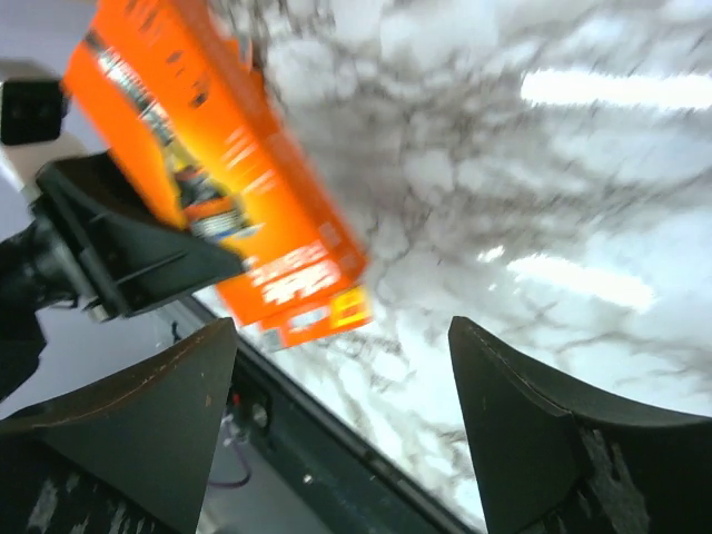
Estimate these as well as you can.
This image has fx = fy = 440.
Give the along-axis distance from the fingertip plane to the orange pack @ (171, 94). In millimeters, please.
121 millimeters or so.
Relative to the gripper, how far over to the left or right is the orange pack @ (171, 94) in millimeters?
It comes to 84 millimeters left.
